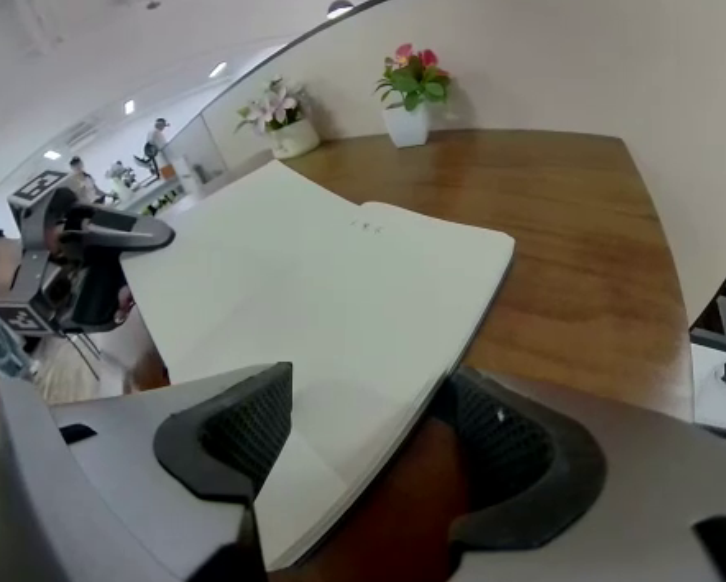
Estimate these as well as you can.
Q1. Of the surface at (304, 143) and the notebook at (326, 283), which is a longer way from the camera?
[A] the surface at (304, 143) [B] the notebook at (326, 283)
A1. A

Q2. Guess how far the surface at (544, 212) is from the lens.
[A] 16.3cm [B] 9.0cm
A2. A

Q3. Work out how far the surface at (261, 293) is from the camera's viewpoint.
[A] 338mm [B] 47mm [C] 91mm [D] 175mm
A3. D

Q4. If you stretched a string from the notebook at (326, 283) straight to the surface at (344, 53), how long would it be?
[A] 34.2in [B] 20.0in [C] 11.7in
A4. B

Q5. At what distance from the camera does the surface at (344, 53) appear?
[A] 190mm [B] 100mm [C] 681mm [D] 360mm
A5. D

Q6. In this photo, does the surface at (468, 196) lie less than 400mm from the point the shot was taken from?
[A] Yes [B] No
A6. A

